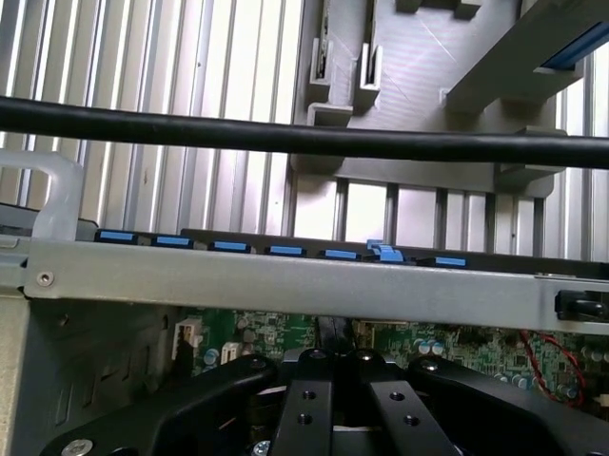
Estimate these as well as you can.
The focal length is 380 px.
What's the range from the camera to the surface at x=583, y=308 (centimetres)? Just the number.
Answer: 11.3
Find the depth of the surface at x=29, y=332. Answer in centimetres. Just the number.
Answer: 11.3
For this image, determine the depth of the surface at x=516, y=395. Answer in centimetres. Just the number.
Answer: 8.9
